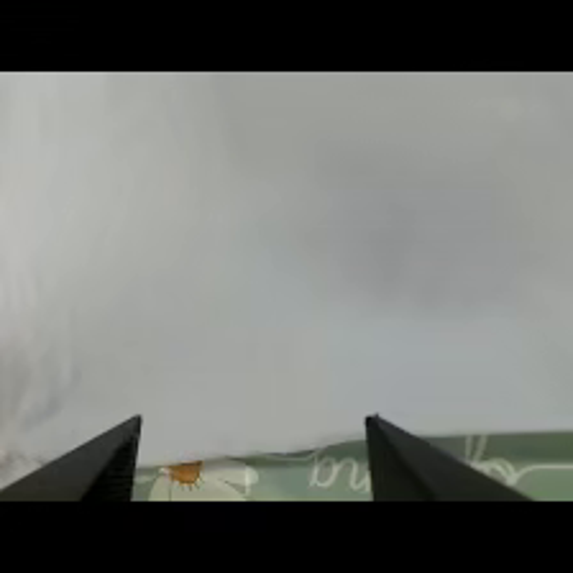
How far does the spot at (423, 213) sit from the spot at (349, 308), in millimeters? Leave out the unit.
51

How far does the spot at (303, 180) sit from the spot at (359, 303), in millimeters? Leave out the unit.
56

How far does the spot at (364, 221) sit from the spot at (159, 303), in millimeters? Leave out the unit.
137

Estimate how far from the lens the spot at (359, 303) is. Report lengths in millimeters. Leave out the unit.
241

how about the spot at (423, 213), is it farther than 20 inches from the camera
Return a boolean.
False

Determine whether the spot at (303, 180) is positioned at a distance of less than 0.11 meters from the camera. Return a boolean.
False

